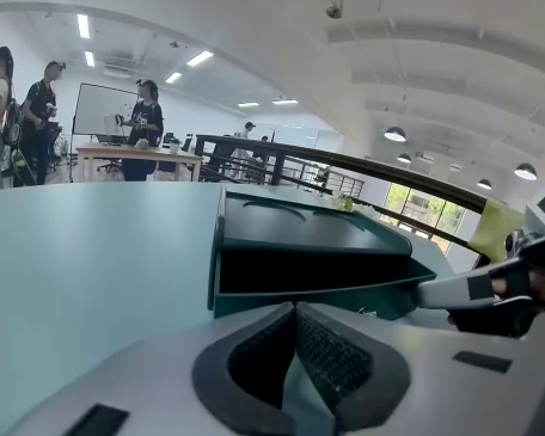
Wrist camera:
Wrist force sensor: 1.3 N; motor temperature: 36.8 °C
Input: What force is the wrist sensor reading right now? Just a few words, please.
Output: 1.3 N at the wrist
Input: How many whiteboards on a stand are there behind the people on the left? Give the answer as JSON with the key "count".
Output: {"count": 1}
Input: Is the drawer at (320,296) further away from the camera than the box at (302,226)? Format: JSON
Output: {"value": false}
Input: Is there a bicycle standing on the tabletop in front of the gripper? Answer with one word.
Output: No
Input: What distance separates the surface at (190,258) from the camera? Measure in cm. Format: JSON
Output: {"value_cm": 21}
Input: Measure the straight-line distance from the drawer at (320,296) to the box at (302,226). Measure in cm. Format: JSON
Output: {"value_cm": 9}
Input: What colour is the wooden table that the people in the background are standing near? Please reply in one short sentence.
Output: The table is a light tan wood colour.
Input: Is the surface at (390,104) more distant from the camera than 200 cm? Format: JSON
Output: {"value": true}
